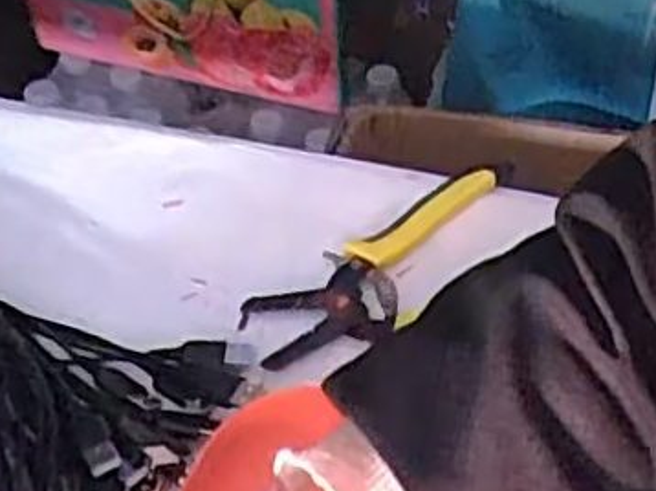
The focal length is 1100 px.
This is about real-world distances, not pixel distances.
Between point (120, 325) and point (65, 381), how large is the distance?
0.145 feet

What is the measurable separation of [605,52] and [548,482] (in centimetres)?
55.7

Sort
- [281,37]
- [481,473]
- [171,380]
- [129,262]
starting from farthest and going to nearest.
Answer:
[281,37]
[129,262]
[171,380]
[481,473]

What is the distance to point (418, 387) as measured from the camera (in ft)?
1.060

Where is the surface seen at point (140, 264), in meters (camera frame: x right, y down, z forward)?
(-0.095, 0.009, 0.572)

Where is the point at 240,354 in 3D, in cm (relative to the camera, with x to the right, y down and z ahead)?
(-4.0, 5.1, 52.3)

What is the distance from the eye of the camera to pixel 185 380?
1.675ft

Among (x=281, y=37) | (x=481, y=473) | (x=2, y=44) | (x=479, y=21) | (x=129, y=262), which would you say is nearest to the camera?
(x=481, y=473)

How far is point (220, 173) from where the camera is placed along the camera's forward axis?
1.991ft

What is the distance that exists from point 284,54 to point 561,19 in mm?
307

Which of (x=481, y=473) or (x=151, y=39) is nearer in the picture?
(x=481, y=473)

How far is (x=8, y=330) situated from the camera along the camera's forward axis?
1.743ft

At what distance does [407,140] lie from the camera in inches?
34.47

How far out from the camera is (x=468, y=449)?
31.6 centimetres

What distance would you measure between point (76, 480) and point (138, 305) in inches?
4.88

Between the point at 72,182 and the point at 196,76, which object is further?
the point at 196,76

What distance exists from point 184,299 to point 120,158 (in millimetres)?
105

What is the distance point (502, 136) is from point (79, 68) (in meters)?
0.474

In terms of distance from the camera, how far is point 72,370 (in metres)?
0.521

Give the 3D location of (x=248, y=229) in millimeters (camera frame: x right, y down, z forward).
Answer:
(-41, -8, 584)

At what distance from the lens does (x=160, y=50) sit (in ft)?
3.496

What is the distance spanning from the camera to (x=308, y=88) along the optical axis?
1033mm

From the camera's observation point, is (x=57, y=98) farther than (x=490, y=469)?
Yes
